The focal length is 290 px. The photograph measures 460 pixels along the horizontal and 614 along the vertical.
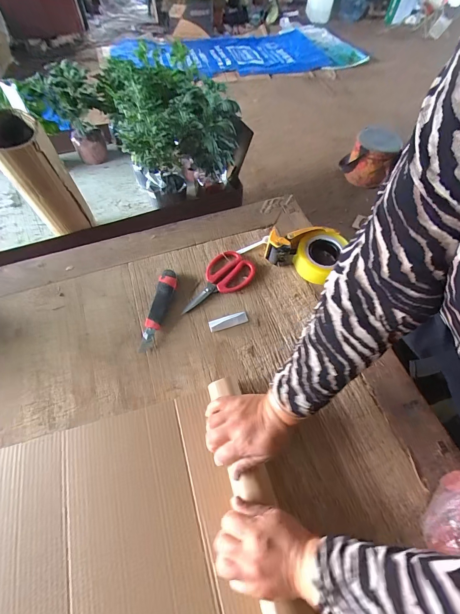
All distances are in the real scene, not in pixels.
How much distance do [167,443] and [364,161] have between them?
73.90 inches

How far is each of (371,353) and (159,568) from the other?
16.33 inches

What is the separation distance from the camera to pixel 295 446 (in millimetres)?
476

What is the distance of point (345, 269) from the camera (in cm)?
31.6

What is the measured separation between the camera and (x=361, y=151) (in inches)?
65.78

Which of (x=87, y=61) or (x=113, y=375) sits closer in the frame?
(x=113, y=375)

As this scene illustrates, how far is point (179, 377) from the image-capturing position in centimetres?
53.3

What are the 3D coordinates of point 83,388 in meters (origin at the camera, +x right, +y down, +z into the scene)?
(-0.264, 0.147, 0.520)

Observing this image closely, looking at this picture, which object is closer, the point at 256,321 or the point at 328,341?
the point at 328,341

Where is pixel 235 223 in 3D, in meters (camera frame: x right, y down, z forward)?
(0.015, -0.205, 0.713)

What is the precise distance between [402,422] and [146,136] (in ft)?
2.776

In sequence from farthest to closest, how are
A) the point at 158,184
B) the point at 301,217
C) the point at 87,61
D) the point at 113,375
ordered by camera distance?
the point at 87,61
the point at 158,184
the point at 301,217
the point at 113,375

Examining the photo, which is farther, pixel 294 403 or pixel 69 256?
pixel 69 256

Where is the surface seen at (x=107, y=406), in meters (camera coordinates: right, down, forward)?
(-0.215, 0.174, 0.505)

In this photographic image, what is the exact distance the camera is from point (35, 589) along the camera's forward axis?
380 mm

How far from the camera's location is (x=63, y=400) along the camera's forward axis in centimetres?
50.9

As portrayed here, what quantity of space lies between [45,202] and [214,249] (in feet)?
1.388

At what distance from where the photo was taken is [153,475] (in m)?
0.463

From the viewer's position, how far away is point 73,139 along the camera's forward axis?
3.321 ft

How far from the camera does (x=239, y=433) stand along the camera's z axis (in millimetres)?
410

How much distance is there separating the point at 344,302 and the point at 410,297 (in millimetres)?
66

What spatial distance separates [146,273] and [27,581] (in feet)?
1.695

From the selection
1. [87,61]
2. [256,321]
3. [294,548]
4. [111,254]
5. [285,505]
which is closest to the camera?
[294,548]
